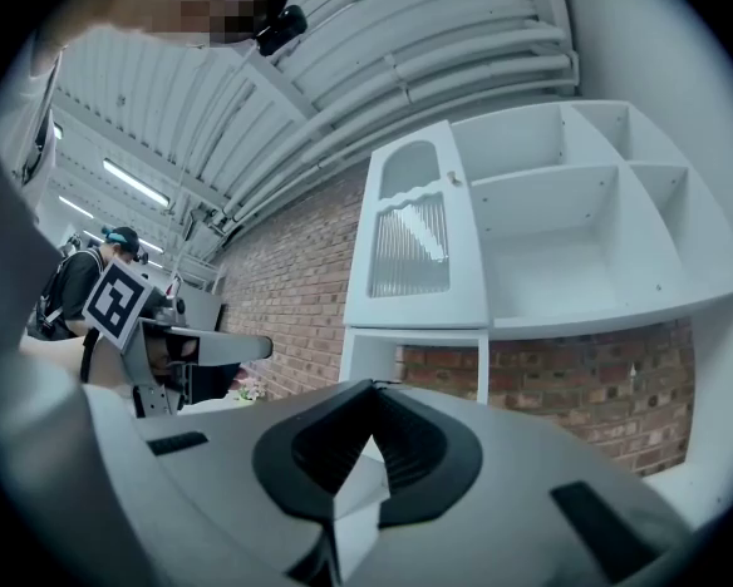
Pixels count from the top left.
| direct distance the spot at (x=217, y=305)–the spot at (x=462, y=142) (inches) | 96 |
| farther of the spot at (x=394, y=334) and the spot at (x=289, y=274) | spot at (x=289, y=274) |
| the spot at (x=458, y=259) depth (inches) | 13 |
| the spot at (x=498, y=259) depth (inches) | 20 |
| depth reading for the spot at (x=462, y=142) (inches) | 20 |
